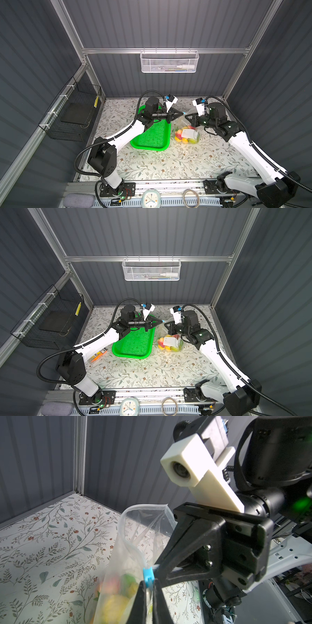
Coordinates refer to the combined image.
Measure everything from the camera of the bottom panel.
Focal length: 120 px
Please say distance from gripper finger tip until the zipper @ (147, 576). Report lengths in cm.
0.9cm.
